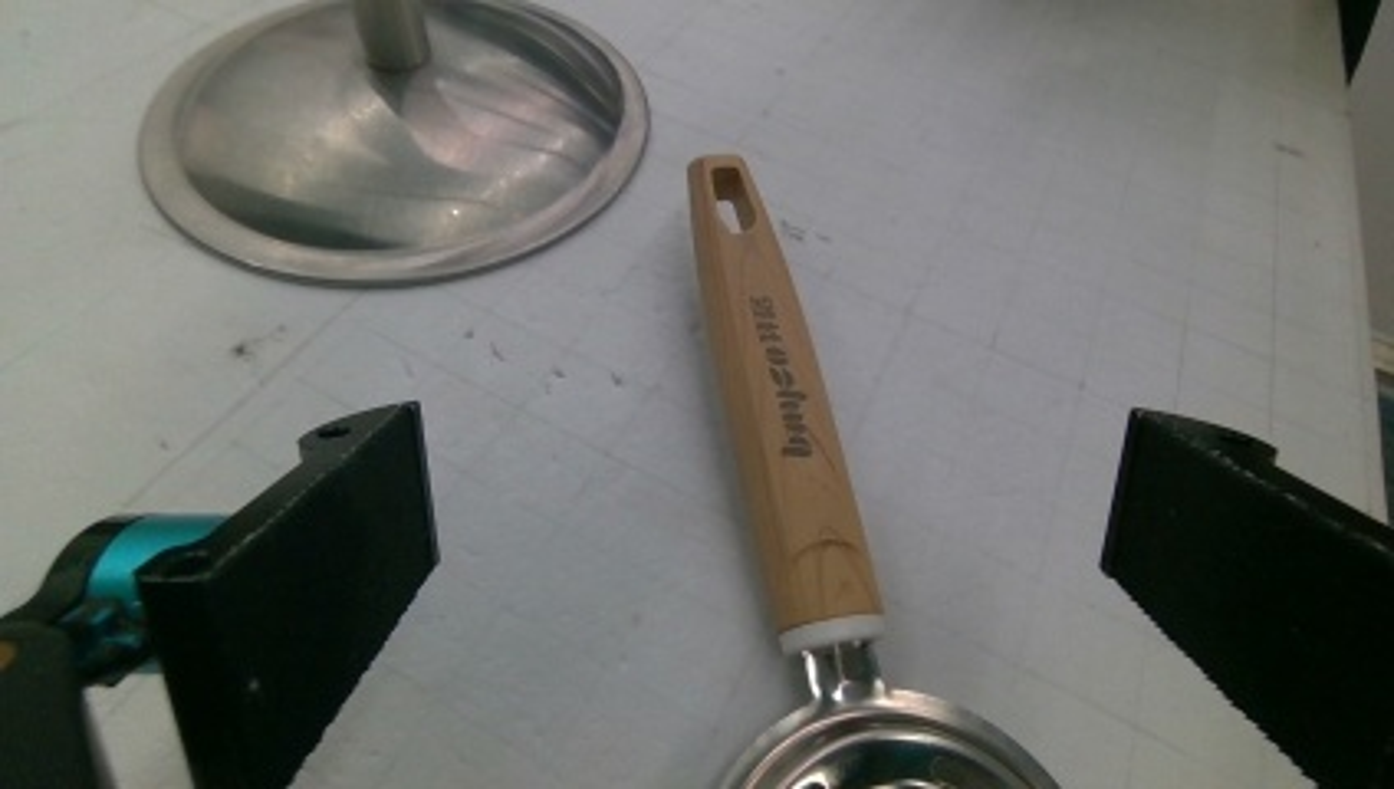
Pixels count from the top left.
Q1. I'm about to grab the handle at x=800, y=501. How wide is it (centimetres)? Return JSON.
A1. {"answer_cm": 2.1}

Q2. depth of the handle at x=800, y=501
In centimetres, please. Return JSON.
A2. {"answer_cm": 13.9}

